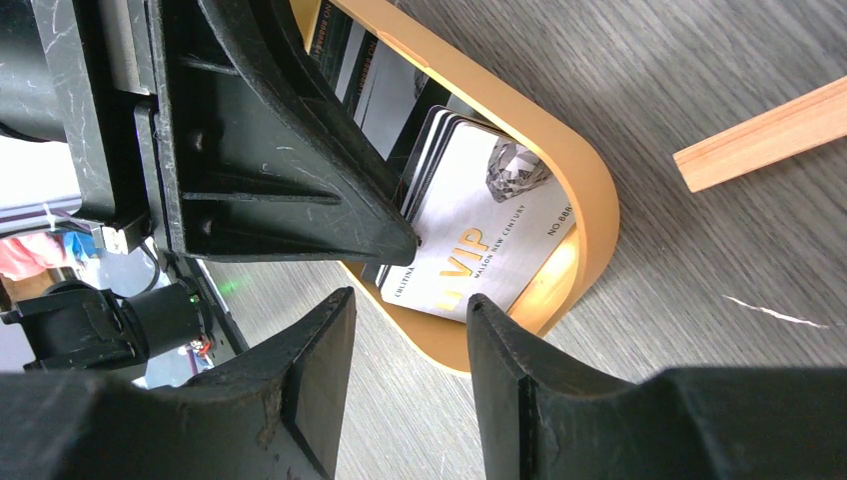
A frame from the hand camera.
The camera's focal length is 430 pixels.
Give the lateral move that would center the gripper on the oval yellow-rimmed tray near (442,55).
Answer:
12 mm right, more or less.
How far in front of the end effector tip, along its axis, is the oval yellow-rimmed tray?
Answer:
Around 64 mm forward.
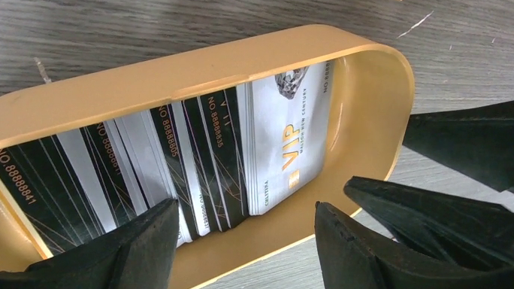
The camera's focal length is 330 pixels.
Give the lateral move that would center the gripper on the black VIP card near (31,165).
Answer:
72 mm left, more or less.
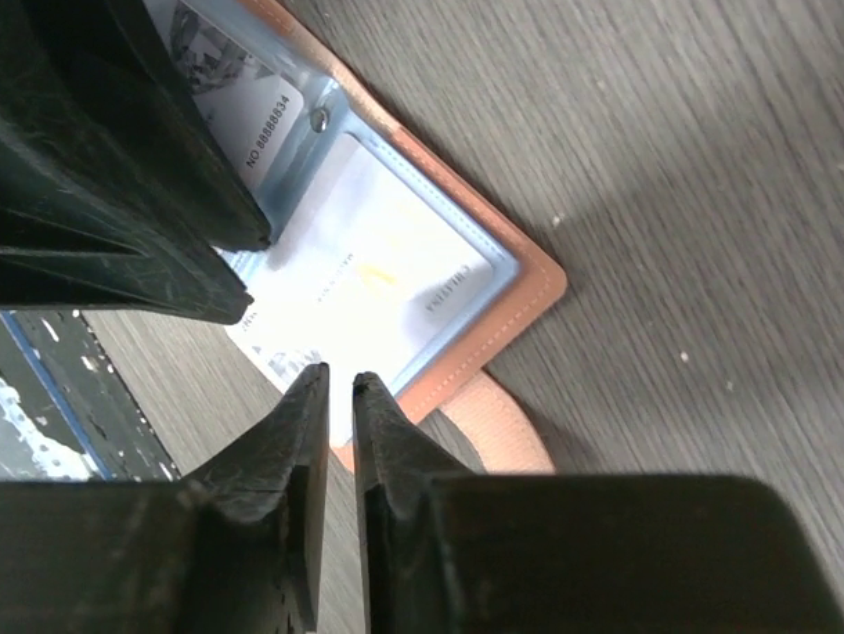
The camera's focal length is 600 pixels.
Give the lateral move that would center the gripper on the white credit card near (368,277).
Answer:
8 mm right, more or less.
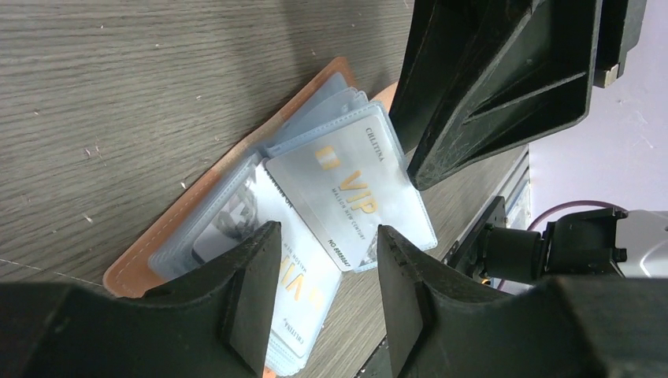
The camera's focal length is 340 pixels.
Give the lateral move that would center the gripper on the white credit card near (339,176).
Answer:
5 mm right, more or less.
